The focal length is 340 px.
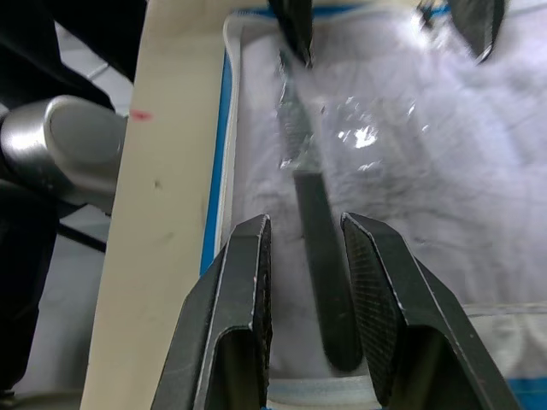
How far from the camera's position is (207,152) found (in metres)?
0.13

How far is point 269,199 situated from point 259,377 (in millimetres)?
61

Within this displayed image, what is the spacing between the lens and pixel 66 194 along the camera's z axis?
0.896 ft

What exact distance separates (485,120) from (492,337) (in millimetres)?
80

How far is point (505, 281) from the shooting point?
9.6cm

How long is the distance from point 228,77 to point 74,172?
0.605 feet

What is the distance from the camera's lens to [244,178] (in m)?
0.12

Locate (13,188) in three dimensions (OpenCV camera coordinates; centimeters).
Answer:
(-18.8, -1.0, 24.0)

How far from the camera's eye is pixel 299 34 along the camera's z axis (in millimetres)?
136

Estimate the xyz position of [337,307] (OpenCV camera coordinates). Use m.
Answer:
(0.018, 0.030, 0.094)

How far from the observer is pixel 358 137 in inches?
4.89

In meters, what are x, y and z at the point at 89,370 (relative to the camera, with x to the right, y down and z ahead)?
(-0.053, 0.049, 0.096)

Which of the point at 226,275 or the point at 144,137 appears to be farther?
the point at 144,137

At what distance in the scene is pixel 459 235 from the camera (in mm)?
104

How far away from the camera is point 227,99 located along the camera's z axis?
137mm

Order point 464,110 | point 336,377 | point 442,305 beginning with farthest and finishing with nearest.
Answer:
point 464,110, point 336,377, point 442,305

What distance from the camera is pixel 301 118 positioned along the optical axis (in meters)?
0.13

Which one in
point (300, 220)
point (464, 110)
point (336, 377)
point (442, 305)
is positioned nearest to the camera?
point (442, 305)

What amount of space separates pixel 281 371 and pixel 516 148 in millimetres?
112

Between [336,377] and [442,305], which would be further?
[336,377]

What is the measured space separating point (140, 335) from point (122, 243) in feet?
0.10

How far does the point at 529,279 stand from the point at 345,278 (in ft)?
0.18

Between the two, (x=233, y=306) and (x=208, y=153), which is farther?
(x=208, y=153)
